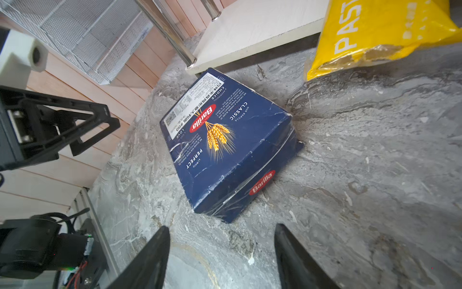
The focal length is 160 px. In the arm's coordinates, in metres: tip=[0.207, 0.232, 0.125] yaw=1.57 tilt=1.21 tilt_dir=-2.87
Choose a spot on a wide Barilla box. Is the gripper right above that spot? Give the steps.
Wide Barilla box: at (228, 131)
Going straight down, the gripper lands at: (280, 250)
Offset right in the picture ≈ -0.012 m
Offset up in the picture ≈ 0.107 m
Picture right, in the arm's axes = (cos(yaw), sin(yaw)) = (cos(1.57), sin(1.57)) = (0.001, 1.000)
Picture up, in the arm's axes = (-sin(yaw), cos(yaw)) = (-1.000, 0.001)
Move = offset right × picture right + offset up × picture up = -0.012 × (0.001, 1.000) + 0.107 × (-1.000, 0.001) = (-0.107, -0.012) m
Goal = tip + move = (0.207, 0.232) + (-0.107, -0.012) = (0.100, 0.220) m
Distance to move = √((-0.107)² + (-0.012)²) = 0.108 m
Lined up (within 0.02 m)? 0.108 ≥ 0.02, so no
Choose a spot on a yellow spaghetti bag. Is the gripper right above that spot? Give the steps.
Yellow spaghetti bag: at (373, 32)
Going straight down, the gripper lands at: (280, 250)
Offset right in the picture ≈ 0.128 m
Offset up in the picture ≈ 0.115 m
Picture right, in the arm's axes = (cos(yaw), sin(yaw)) = (cos(1.57), sin(1.57)) = (0.001, 1.000)
Picture up, in the arm's axes = (-sin(yaw), cos(yaw)) = (-1.000, 0.001)
Move = offset right × picture right + offset up × picture up = 0.128 × (0.001, 1.000) + 0.115 × (-1.000, 0.001) = (-0.115, 0.128) m
Goal = tip + move = (0.207, 0.232) + (-0.115, 0.128) = (0.092, 0.360) m
Distance to move = √((-0.115)² + 0.128²) = 0.172 m
Lined up (within 0.02 m)? 0.172 ≥ 0.02, so no
